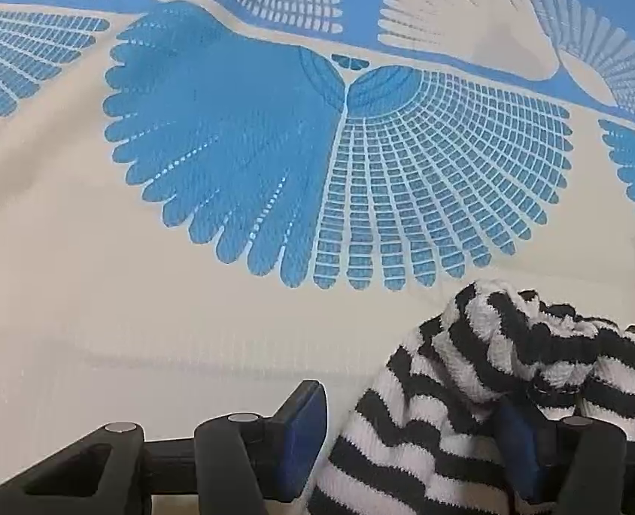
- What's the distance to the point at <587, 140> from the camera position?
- around 314mm
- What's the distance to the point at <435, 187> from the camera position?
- around 272mm
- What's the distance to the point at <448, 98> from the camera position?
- around 308mm
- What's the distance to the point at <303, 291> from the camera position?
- around 230mm
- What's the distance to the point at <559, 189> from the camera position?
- around 288mm
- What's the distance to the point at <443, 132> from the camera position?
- around 293mm
